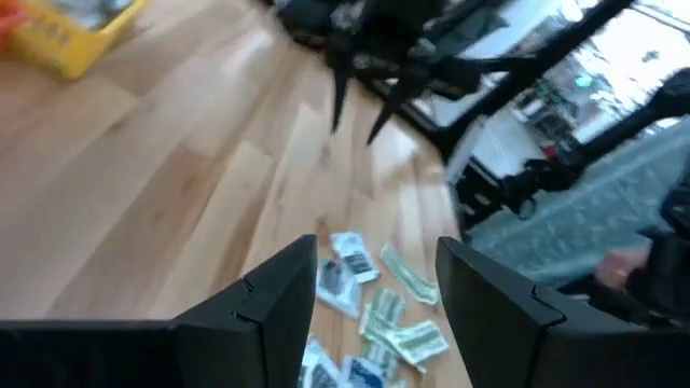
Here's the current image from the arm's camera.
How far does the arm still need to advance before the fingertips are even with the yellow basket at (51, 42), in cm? roughly 15.9 cm
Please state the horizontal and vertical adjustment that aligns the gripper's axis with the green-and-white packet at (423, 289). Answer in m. right by 0.077 m, down by 0.184 m
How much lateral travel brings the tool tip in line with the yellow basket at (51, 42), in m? left by 0.212 m
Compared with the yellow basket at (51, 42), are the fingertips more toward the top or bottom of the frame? bottom
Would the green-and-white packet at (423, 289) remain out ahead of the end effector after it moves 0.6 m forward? no
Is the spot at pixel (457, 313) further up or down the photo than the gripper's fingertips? down
